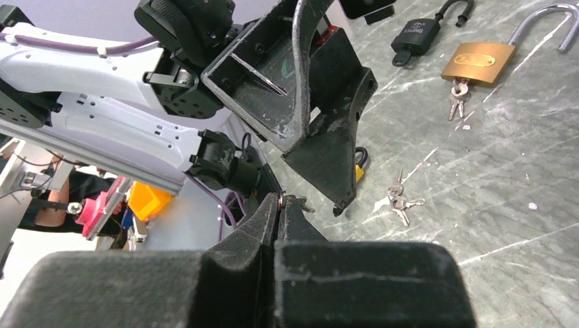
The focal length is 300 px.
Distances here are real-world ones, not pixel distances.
- Measure the point at 373,161 to the point at 70,113, straight line. Reply in plain English.
- roughly 0.420 meters
- Is the distance from the camera to the point at 117,72 smaller than the distance from the camera to the point at 432,32? Yes or no?
- Yes
- What is the depth value of the point at 531,180? Reply in plain English.
- I'd estimate 0.282 meters.
